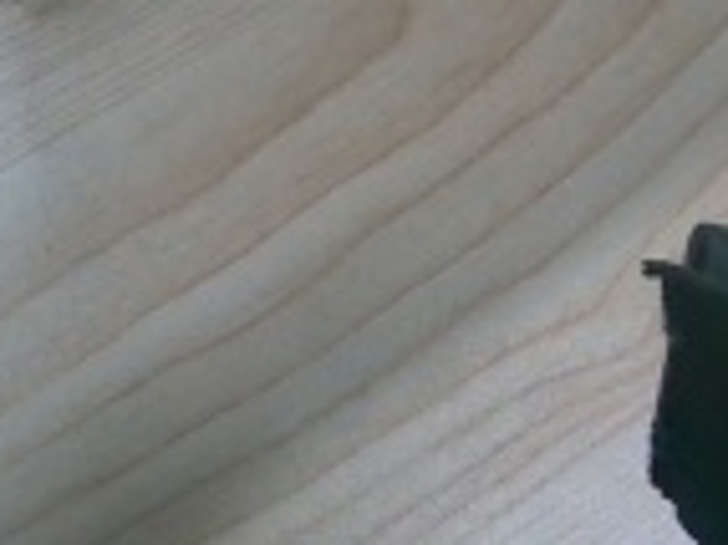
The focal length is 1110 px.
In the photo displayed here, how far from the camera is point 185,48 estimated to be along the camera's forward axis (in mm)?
176

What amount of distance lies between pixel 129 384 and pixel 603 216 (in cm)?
8.1

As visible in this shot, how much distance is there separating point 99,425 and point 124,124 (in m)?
0.047

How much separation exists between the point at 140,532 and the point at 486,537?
5.1cm

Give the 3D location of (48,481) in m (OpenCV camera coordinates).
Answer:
(-0.045, 0.030, 0.152)

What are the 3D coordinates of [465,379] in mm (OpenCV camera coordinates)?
(15, 16, 172)

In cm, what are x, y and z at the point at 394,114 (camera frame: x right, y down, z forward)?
(0.4, -2.5, 18.2)

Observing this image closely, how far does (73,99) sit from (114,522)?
0.065 m

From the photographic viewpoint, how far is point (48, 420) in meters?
0.154

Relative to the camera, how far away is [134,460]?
0.156 meters

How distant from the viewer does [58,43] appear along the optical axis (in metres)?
0.171

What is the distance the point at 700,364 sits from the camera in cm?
10.1

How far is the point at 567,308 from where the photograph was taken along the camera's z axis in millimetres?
180

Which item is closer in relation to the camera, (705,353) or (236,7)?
(705,353)

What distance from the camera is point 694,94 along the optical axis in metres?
0.197

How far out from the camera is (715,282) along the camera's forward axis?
0.100 metres

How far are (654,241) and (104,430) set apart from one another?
0.306ft

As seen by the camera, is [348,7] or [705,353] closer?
[705,353]

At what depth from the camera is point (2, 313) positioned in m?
0.156
